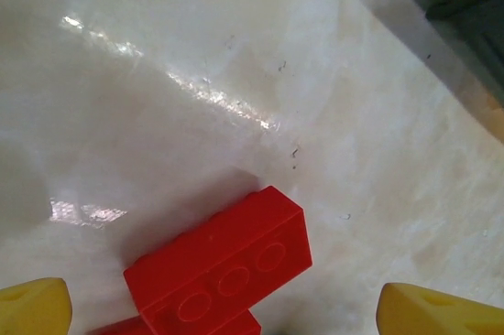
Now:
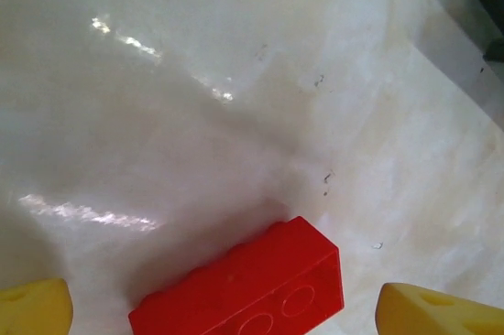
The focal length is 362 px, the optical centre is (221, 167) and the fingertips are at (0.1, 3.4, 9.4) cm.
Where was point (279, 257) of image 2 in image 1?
[252, 218]
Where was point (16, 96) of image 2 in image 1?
[22, 82]
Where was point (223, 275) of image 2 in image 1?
[204, 235]
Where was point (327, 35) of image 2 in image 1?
[287, 26]
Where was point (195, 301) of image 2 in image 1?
[181, 258]
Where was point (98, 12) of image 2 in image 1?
[88, 10]
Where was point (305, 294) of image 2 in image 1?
[277, 251]
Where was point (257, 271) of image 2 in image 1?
[233, 231]
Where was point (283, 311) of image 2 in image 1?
[258, 266]
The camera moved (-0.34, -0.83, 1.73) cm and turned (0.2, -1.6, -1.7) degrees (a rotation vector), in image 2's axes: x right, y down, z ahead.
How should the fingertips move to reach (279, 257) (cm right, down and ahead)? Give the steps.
Same point in image 1: (252, 218)
Lens distortion: small
Corrected for the turn = (252, 218) rotated by (-0.2, 1.6, 1.7) degrees = (261, 220)
Parallax in y = 220 − 257 = -37 px
Pixels from centre = 220 − 167 = 53 px
Depth = (focal length × move down − pixels from centre × move ahead) / parallax = (362 × (-0.83) − 53 × 1.73) / (-37) = (-300.46 − 91.69) / (-37) = -392.15 / (-37) = 10.6 cm
Right of the camera = (x − centre x) × depth / focal length = (279 − 221) × 10.6 / 362 = 1.7 cm
Down from the camera = (y − centre y) × depth / focal length = (257 − 167) × 10.6 / 362 = 2.6 cm
Offset = (right, down, depth) − fingertips = (1.7, 2.6, 10.6) − (0.1, 3.4, 9.4) = (1.6, -0.8, 1.2) cm
Would the fingertips close on that exact spot? maybe
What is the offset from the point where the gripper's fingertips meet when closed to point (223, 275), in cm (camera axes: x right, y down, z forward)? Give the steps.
Same point in image 1: (204, 235)
Lens distortion: small
Corrected for the turn = (204, 235) rotated by (-0.2, 1.6, 1.7) degrees = (212, 236)
Parallax in y = 236 − 275 = -39 px
Pixels from centre = 236 − 167 = 69 px
Depth = (focal length × move down − pixels from centre × move ahead) / parallax = (362 × (-0.83) − 69 × 1.73) / (-39) = (-300.46 − 119.37) / (-39) = -419.83 / (-39) = 10.8 cm
Right of the camera = (x − centre x) × depth / focal length = (223 − 221) × 10.8 / 362 = 0.1 cm
Down from the camera = (y − centre y) × depth / focal length = (275 − 167) × 10.8 / 362 = 3.2 cm
Offset = (right, down, depth) − fingertips = (0.1, 3.2, 10.8) − (0.1, 3.4, 9.4) = (0.0, -0.2, 1.4) cm
Would the fingertips close on that exact spot? maybe
